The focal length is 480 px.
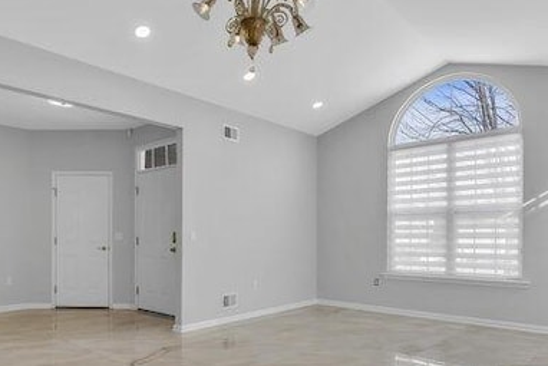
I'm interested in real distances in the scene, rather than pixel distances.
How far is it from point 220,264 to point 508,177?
3.77 meters

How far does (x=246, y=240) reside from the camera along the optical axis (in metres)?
6.42

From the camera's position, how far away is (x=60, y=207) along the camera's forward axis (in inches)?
278

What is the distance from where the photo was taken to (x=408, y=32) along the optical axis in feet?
18.7

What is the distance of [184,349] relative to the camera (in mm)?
4589

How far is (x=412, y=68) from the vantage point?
21.7 feet

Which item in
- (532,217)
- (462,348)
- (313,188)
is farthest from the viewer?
(313,188)

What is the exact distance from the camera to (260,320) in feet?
20.5

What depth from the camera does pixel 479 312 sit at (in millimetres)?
6352

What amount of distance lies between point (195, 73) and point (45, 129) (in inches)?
128

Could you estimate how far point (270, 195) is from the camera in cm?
691

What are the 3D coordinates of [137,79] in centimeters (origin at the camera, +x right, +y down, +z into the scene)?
(-146, -108, 501)

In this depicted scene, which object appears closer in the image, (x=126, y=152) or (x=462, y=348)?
(x=462, y=348)

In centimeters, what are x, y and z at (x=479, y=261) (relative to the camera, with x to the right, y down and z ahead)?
(263, 105, 647)

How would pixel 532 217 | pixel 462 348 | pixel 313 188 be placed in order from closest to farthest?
pixel 462 348
pixel 532 217
pixel 313 188

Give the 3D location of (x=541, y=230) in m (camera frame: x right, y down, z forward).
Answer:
(3.15, 0.59, 6.08)

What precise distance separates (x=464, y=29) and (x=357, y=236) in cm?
319

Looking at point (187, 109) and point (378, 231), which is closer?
point (187, 109)

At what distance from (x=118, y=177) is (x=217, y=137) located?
2054 millimetres

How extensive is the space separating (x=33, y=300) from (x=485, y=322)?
6389 mm

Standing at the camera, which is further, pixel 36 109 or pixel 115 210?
pixel 115 210

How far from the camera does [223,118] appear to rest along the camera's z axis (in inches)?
245

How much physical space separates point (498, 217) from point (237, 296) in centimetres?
346
